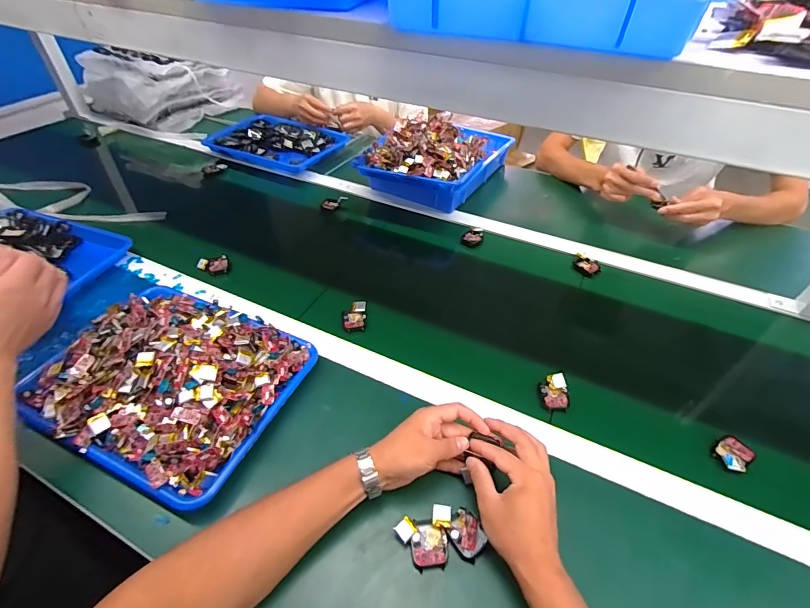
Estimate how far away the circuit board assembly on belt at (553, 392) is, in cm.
56.5
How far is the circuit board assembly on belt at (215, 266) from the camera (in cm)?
75.8
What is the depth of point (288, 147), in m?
1.092
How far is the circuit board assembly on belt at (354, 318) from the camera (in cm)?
66.2
